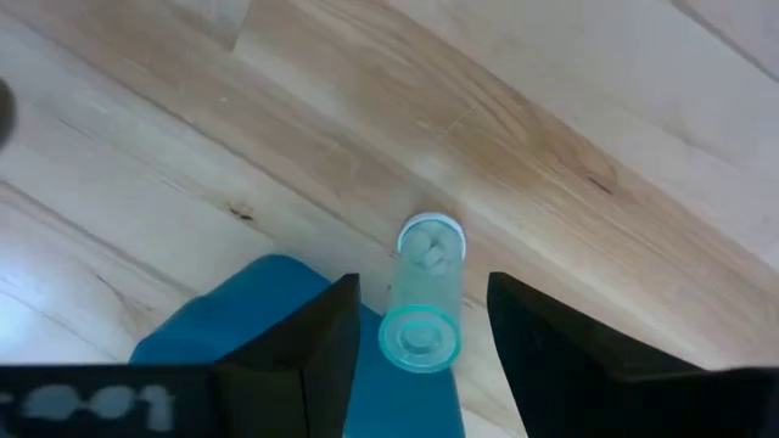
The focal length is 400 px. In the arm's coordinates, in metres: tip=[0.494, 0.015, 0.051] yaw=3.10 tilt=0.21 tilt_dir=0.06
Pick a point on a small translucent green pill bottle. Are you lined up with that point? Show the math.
Small translucent green pill bottle: at (419, 298)
Going straight down, the gripper lands at: (429, 289)
Gap right in the image: about -0.002 m
Gap up in the image: about -0.002 m
Image right, in the arm's axes = (cos(yaw), sin(yaw)) = (cos(3.10), sin(3.10)) = (-0.999, 0.042)
Image up, in the arm's axes = (-sin(yaw), cos(yaw)) = (-0.042, -0.999)
Move = gap right * image right + gap up * image up = -0.002 * (-0.999, 0.042) + (-0.002) * (-0.042, -0.999) = (0.002, 0.002) m
Target = tip + move = (0.494, 0.015) + (0.002, 0.002) = (0.496, 0.017) m
Length of the move = sqrt(0.002^2 + 0.002^2) = 0.003 m
Lined up (within 0.02 m)? 0.003 < 0.02, so yes
